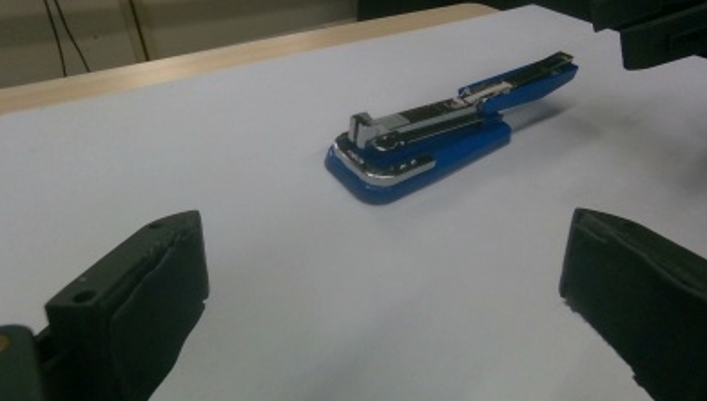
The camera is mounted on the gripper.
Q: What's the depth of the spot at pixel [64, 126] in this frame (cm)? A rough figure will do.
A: 26
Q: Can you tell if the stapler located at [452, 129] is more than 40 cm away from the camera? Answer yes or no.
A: No
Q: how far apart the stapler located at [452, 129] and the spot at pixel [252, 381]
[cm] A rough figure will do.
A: 19
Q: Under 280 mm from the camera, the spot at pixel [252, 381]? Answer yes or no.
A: Yes
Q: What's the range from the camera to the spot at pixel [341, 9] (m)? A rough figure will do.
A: 1.66
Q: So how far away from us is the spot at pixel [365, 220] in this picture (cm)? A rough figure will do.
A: 22
